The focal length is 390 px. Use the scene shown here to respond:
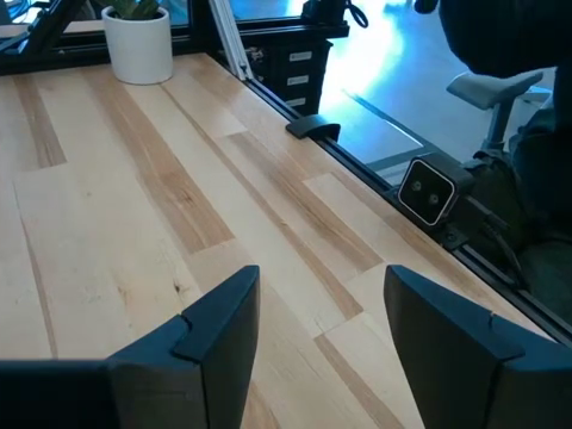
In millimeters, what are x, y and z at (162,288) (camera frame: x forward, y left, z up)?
(262, 84, -51)

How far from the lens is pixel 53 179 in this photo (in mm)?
339

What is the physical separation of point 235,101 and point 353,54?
300.6cm

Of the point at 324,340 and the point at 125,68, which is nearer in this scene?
the point at 324,340

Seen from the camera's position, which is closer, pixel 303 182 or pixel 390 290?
pixel 390 290

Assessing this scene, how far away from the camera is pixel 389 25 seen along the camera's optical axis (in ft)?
12.621

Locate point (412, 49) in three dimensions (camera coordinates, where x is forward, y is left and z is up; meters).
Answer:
(3.378, -1.118, 1.451)

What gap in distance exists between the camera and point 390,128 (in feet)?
7.511

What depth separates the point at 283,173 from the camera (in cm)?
37.6

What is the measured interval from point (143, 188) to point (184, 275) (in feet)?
0.358

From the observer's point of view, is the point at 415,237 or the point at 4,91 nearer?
the point at 415,237

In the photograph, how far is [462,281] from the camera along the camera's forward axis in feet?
0.951

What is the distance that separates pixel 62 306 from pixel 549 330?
325 millimetres

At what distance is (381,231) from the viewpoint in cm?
32.4

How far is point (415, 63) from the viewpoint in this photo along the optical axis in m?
3.124

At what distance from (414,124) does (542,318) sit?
2.241 metres

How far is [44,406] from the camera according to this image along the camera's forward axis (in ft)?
0.119
